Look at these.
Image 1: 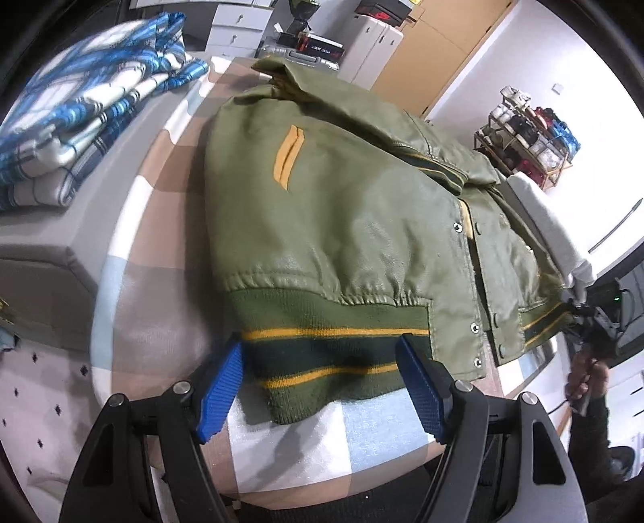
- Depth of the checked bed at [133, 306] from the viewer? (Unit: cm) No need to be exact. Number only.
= 10
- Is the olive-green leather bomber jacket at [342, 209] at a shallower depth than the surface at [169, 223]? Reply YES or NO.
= NO
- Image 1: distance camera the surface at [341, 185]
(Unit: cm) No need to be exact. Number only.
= 18
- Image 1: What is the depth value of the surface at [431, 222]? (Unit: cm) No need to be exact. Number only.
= 21
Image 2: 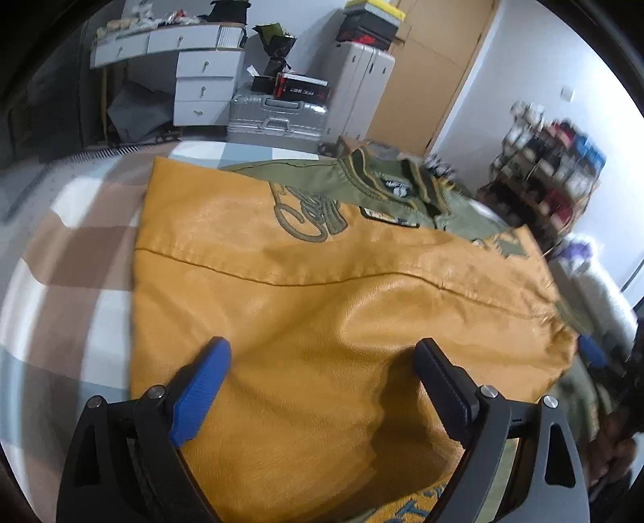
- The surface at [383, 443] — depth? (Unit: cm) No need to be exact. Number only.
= 9
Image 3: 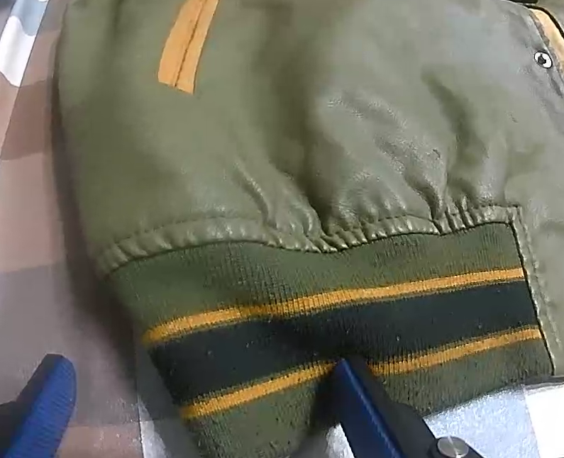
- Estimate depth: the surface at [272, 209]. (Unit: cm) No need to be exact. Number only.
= 13
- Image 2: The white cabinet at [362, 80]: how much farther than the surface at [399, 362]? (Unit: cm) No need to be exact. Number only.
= 88
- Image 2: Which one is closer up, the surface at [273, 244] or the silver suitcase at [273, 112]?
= surface at [273, 244]
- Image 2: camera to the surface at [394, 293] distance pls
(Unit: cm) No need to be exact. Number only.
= 14
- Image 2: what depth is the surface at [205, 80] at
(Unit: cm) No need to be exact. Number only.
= 84
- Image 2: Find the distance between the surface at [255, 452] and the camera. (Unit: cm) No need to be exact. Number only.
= 8
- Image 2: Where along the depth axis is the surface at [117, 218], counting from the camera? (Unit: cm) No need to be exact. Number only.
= 16
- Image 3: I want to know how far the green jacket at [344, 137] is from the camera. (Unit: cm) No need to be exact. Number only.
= 15
